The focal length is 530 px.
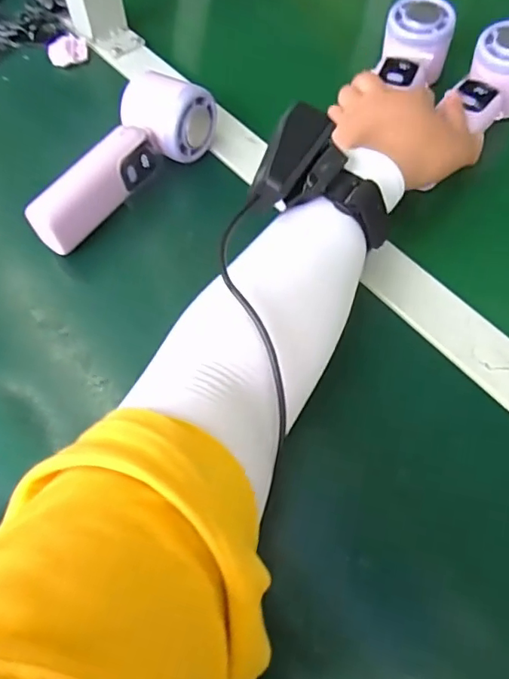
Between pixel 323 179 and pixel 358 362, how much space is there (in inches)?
4.49

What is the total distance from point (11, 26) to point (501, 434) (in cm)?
58.2

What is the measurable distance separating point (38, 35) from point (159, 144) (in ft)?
0.801

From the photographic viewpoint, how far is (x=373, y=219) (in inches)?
12.68

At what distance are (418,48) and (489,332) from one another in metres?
0.262

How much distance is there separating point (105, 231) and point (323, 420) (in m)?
0.222

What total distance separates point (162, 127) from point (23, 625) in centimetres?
34.6

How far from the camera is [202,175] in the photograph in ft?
1.458

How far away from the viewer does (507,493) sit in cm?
30.6

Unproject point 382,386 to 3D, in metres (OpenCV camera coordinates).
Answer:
(0.080, 0.030, 0.335)

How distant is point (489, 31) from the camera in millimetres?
440

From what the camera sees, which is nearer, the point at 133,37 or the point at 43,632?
the point at 43,632

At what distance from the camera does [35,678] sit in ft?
0.432

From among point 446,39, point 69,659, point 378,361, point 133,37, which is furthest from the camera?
point 133,37

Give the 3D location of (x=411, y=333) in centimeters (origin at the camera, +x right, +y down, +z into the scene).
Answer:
(10.2, -0.4, 34.9)

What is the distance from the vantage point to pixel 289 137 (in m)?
0.311

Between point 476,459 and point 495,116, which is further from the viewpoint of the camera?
point 495,116

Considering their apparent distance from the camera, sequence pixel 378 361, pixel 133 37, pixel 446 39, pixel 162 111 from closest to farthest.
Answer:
pixel 378 361, pixel 162 111, pixel 446 39, pixel 133 37

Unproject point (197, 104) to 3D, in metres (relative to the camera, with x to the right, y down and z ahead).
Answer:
(-0.043, -0.178, 0.404)

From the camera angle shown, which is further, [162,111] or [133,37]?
[133,37]

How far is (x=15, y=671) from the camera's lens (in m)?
0.130

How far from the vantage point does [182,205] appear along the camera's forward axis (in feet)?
1.458

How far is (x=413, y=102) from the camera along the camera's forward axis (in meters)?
0.385
